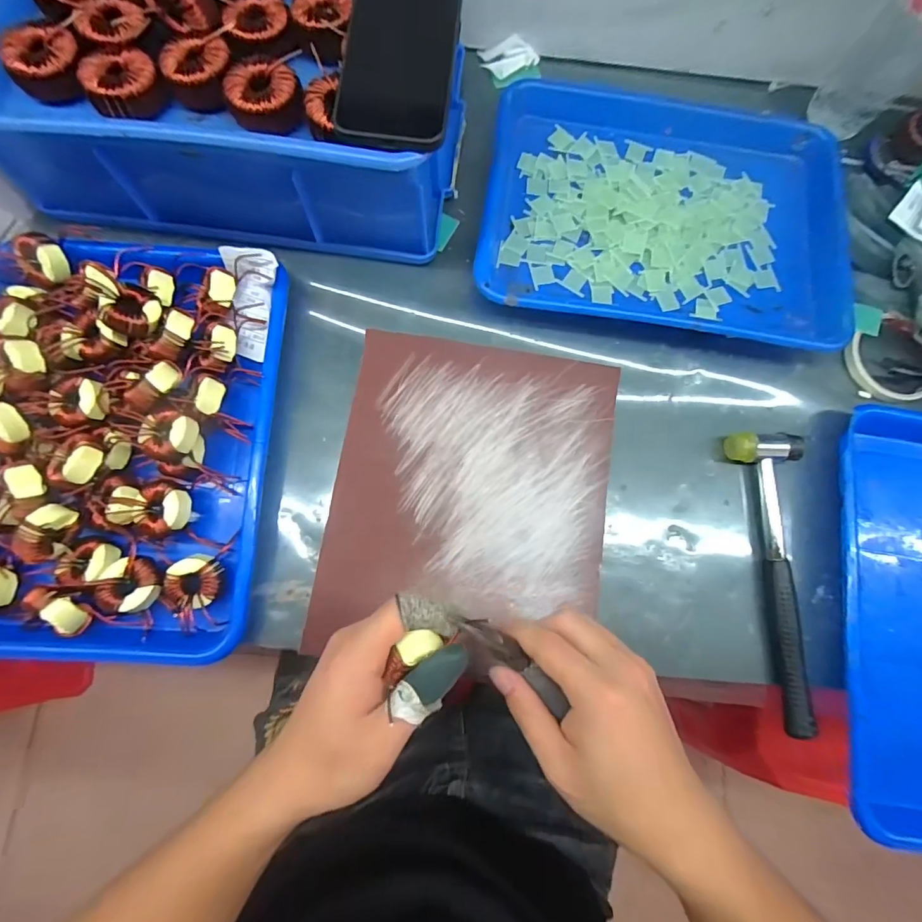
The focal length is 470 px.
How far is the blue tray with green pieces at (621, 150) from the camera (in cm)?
43.6
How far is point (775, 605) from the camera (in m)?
0.377
